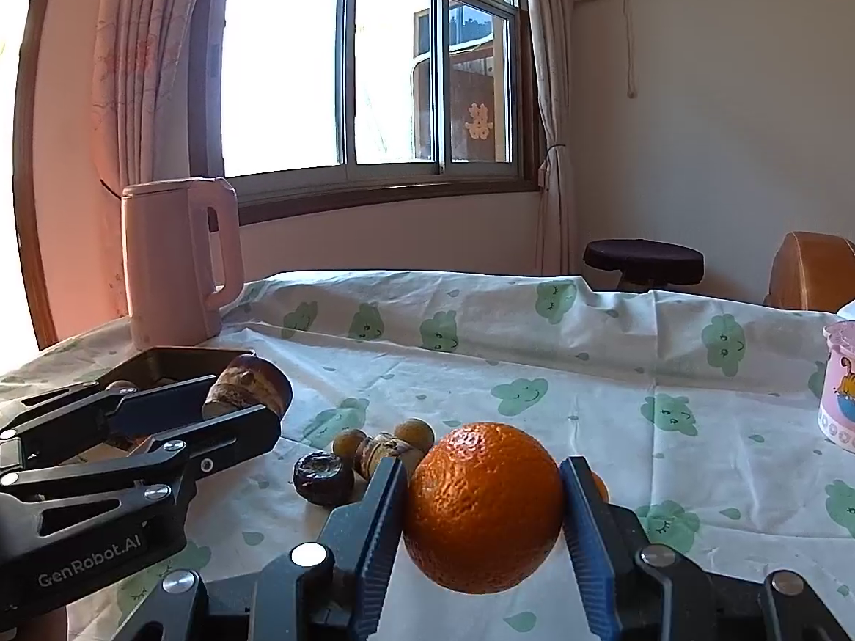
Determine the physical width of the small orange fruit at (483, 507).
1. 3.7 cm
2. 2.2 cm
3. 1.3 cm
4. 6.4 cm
1. 3.7 cm

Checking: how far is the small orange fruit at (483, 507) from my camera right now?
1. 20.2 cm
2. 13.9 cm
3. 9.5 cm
3. 9.5 cm

